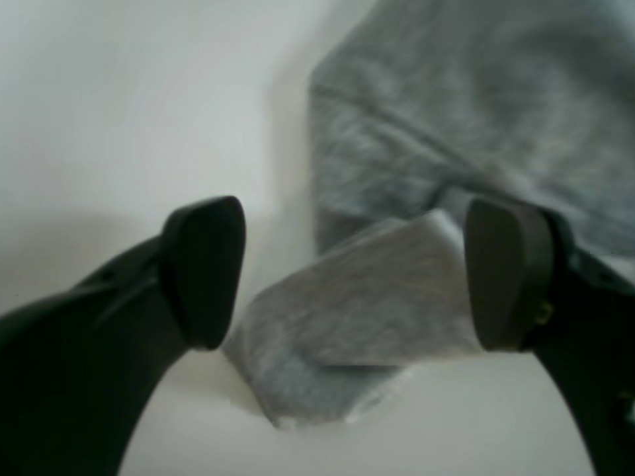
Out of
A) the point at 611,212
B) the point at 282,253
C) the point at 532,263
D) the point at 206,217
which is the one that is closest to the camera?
the point at 532,263

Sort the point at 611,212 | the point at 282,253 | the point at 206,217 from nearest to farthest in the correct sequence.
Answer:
1. the point at 206,217
2. the point at 611,212
3. the point at 282,253

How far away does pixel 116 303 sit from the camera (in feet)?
0.229

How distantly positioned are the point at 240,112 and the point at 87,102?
0.318 ft

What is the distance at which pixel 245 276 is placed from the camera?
0.191 meters

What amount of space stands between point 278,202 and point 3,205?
180 mm

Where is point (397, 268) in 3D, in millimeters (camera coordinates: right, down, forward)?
(31, 12, 135)

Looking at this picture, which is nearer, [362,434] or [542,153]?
[542,153]

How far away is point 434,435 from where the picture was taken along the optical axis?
162 mm

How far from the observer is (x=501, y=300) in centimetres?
7.6

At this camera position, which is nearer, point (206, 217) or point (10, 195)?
point (206, 217)

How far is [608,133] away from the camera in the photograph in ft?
0.393

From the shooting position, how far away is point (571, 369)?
0.067 meters

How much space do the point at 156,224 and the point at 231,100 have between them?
0.256 feet

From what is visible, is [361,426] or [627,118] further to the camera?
[361,426]

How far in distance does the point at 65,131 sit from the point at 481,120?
231 millimetres

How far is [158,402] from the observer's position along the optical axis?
0.668ft

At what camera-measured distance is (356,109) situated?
151 mm

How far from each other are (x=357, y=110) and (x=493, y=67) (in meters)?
0.055

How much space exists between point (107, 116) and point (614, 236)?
0.263 meters

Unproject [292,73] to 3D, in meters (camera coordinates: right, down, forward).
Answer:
(-0.012, -0.084, 0.187)

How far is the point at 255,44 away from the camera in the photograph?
0.194 meters

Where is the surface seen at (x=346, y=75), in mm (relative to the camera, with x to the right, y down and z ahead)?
(13, -69, 152)
